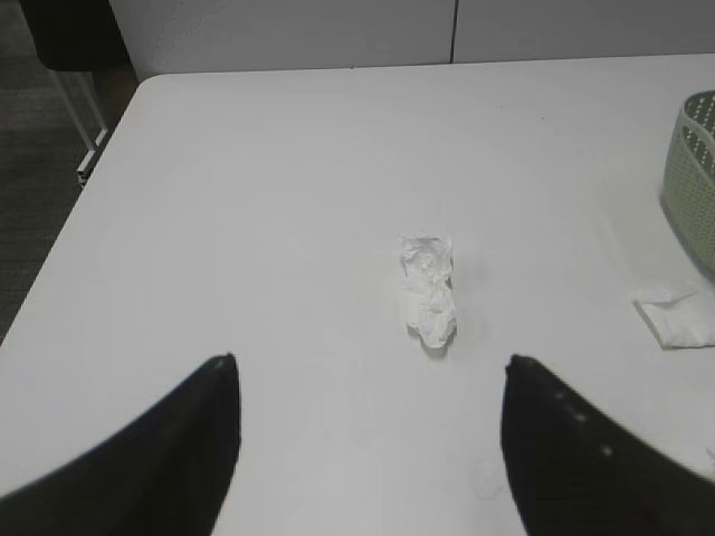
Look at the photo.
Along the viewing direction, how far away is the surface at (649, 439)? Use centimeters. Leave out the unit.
35.8
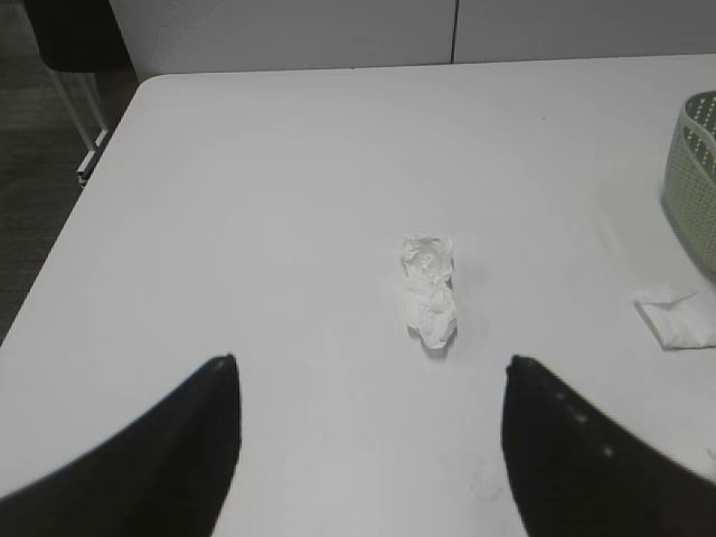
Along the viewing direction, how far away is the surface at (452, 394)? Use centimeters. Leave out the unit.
38.7
